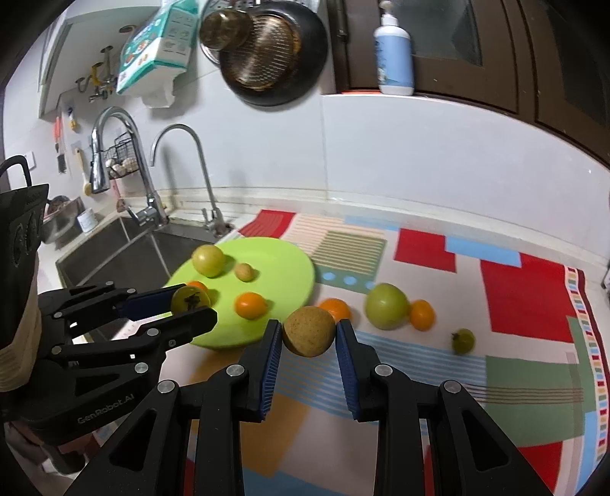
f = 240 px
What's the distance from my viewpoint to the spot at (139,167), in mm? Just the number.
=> 492
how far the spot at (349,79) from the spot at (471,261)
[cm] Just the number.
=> 40.4
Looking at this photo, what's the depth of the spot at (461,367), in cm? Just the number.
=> 19.3
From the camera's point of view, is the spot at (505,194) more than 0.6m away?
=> no
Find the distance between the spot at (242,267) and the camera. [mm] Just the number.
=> 325
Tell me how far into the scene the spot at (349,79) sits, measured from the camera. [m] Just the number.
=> 0.351
